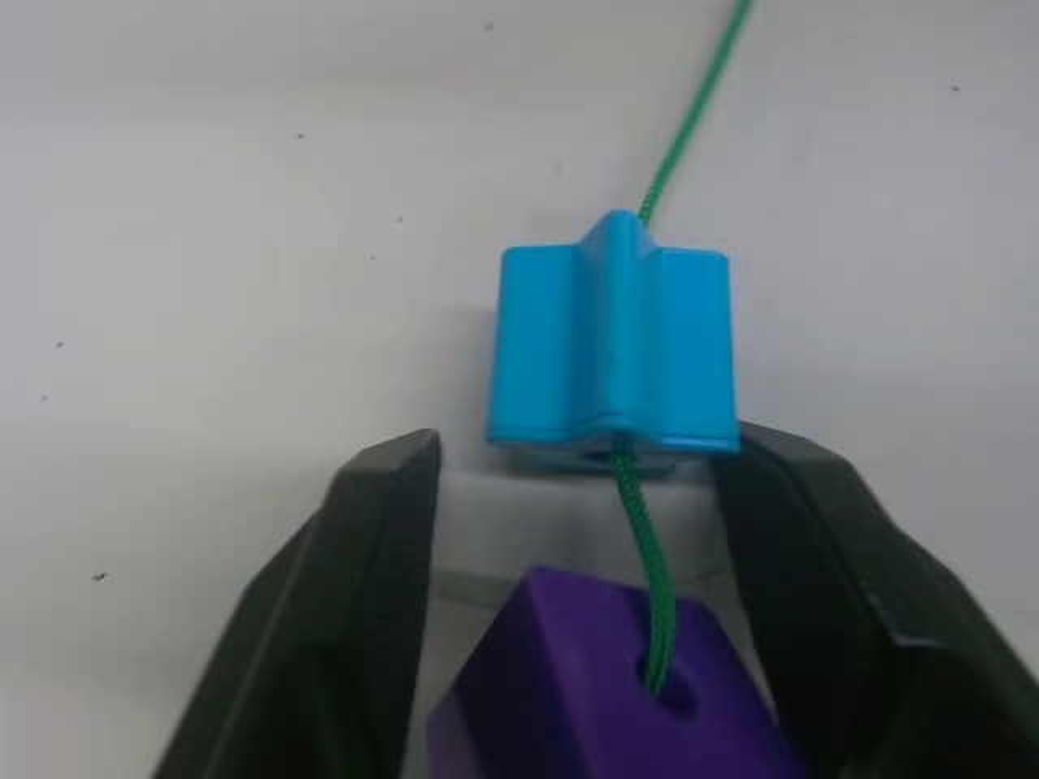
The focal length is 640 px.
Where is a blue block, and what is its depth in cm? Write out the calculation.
Location: (614, 323)
Edge pixels: (497, 339), (731, 339)
Span in the image = 731 - 497 = 234 px
Real span ~ 3.2 cm
Depth = focal length * real span / span in the image = 640 * 3.2 / 234 = 8.8 cm
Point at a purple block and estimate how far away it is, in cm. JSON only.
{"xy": [546, 701], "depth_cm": 6.7}
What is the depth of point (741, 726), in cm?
6.9
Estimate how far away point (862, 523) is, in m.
0.067
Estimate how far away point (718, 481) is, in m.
0.096
